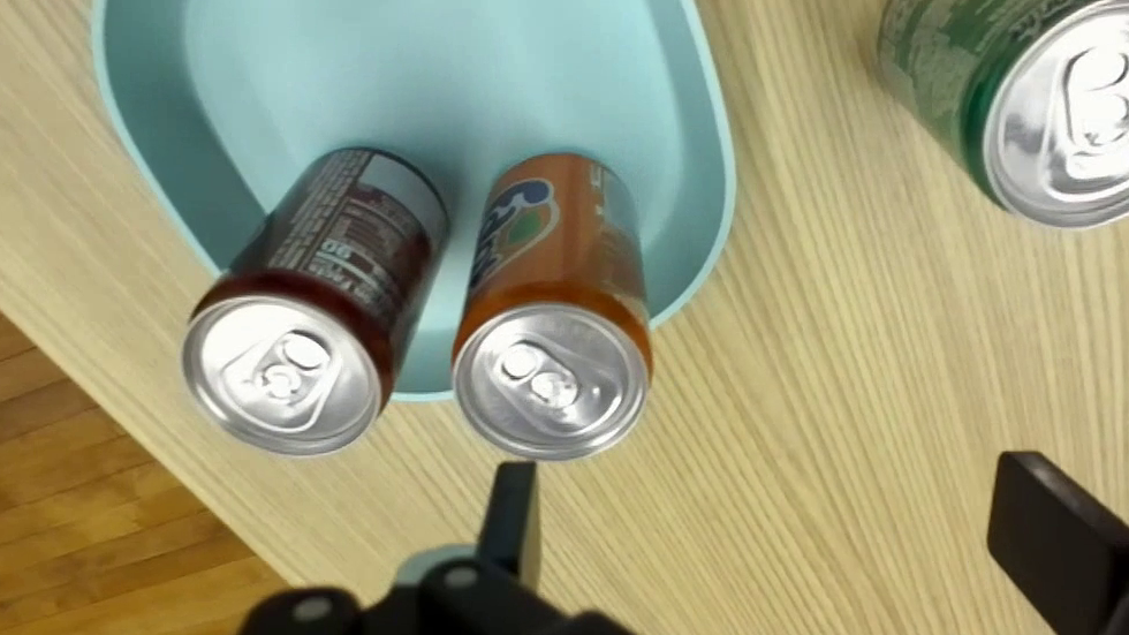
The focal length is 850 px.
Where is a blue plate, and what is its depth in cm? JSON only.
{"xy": [383, 82], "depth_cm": 28.4}
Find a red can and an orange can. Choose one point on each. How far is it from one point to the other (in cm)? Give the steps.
Red can: at (335, 271), depth ≈ 22.7 cm
Orange can: at (560, 290), depth ≈ 21.9 cm
Gap in the image plane ≈ 6.1 cm
Depth gap = 22.7 − 21.9 = 0.8 cm
Distance = √(gap in the image plane² + depth gap²) = √(6.1² + 0.8²) = 6.2 cm
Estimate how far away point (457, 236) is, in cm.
31.5
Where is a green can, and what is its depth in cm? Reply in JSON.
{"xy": [1050, 104], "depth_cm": 19.2}
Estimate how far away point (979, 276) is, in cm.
32.6
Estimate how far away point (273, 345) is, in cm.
21.9
